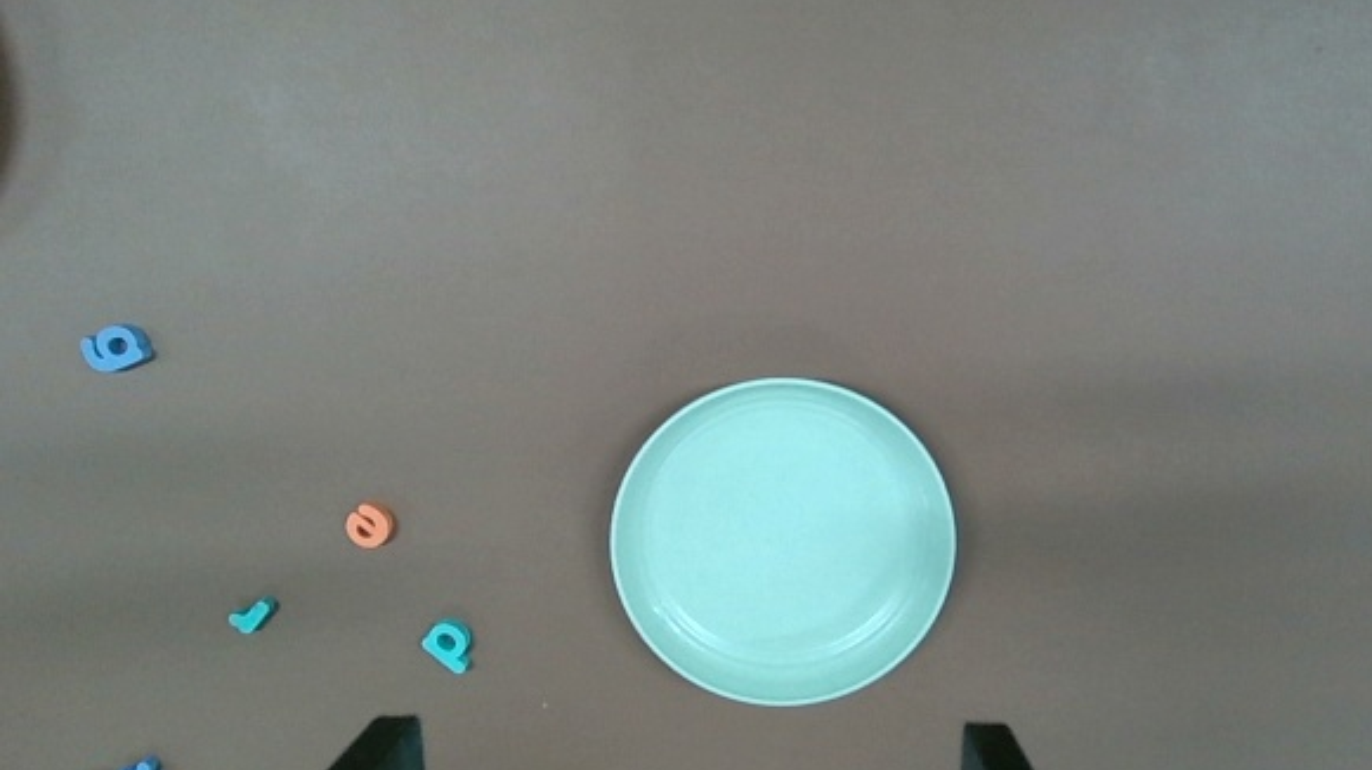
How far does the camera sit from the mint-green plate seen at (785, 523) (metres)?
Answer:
0.545
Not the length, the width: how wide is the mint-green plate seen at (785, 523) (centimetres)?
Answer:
19.9
